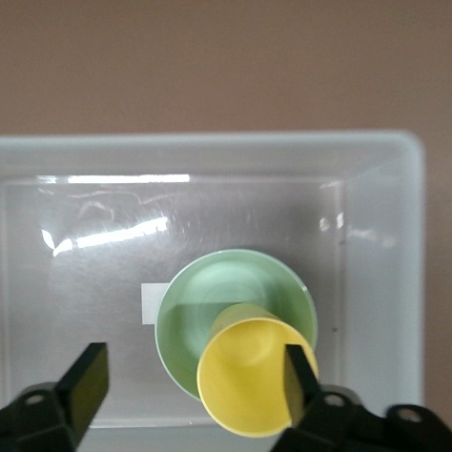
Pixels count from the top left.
From the tips of the fingers, how far is it to the box at <42, 236>?
=> 8.5 inches away.
How far would the fingers have to move in a straight line to touch the cup at <239, 374>?
=> Around 5.5 inches, I'd say.
